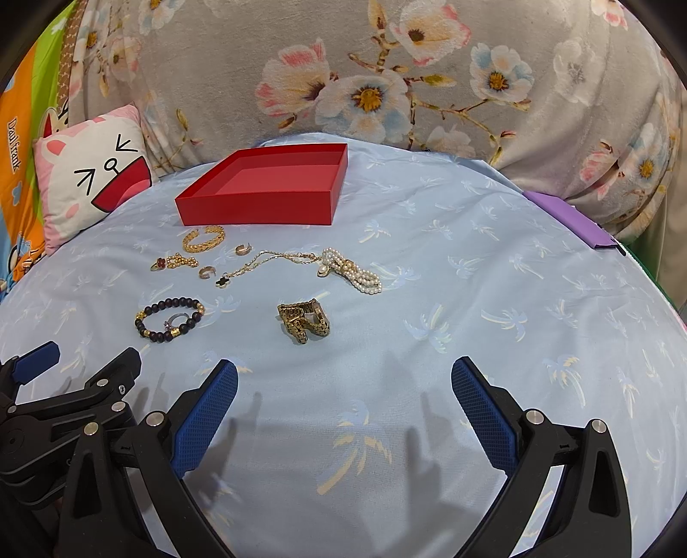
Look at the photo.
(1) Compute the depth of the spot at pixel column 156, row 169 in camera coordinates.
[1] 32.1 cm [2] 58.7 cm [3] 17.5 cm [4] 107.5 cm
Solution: [2]
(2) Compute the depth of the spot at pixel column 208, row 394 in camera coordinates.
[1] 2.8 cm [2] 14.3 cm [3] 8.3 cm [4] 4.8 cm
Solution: [3]
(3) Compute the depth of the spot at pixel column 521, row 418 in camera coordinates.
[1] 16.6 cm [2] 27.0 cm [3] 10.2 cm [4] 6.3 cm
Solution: [4]
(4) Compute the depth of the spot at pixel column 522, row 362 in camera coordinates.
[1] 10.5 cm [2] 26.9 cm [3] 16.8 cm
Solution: [3]
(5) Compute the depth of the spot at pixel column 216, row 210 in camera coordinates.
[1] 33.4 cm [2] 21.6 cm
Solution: [1]
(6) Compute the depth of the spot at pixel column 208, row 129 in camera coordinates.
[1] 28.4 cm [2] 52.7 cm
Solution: [2]
